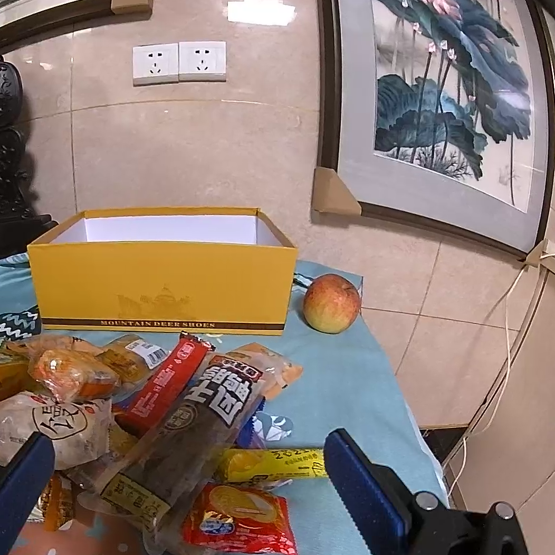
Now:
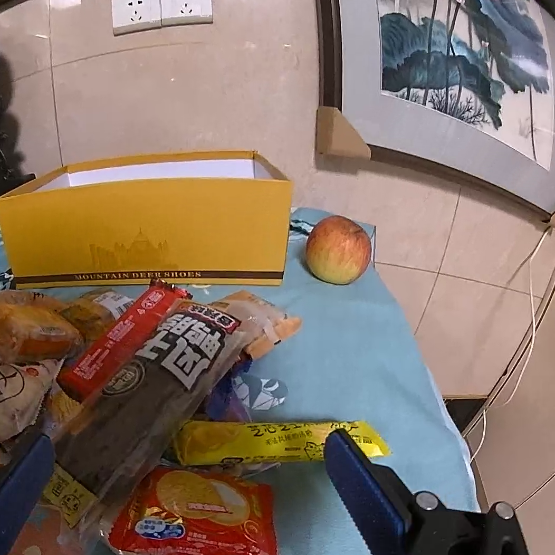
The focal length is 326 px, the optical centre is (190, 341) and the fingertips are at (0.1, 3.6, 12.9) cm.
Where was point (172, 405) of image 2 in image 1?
[218, 437]
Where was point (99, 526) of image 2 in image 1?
[170, 528]
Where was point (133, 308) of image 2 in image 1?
[171, 359]
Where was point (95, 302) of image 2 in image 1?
[128, 348]
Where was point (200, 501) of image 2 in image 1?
[242, 506]
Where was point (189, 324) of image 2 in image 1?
[225, 375]
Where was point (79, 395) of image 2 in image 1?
[138, 429]
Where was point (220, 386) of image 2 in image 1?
[247, 423]
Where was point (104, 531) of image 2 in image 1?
[175, 531]
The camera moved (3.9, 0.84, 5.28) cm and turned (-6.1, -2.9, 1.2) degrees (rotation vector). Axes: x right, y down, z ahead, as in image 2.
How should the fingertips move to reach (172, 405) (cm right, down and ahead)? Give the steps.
Same point in image 1: (218, 437)
Lens distortion: small
Without the rotation = (218, 437) rotated by (6.1, 2.9, -1.2) degrees = (235, 400)
Parallax in x = 235 - 172 = 63 px
Pixels from centre = 235 - 190 = 45 px
Depth = (focal length * move right - pixels from centre * move ahead) / parallax = (326 * 3.9 - 45 * 5.28) / 63 = (1271.4 - 237.6) / 63 = 1033.8 / 63 = 16.4 cm
Right of the camera = (x - centre x) * depth / focal length = (172 - 190) * 16.4 / 326 = -0.9 cm
Down from the camera = (y - centre y) * depth / focal length = (405 - 341) * 16.4 / 326 = 3.2 cm
Offset = (right, down, depth) - fingertips = (-0.9, 3.2, 16.4) - (0.1, 3.6, 12.9) = (-1.0, -0.4, 3.5) cm
Between the fingers? no
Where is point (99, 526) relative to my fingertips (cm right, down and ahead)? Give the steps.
Same point in image 1: (170, 528)
Lens distortion: too large to triangulate
Depth by eye ≈ 12.3 cm
Right of the camera ≈ -4.0 cm
Down from the camera ≈ 8.2 cm
Offset = (right, down, depth) - fingertips = (-4.0, 8.2, 12.3) - (0.1, 3.6, 12.9) = (-4.1, 4.6, -0.6) cm
Between the fingers? no
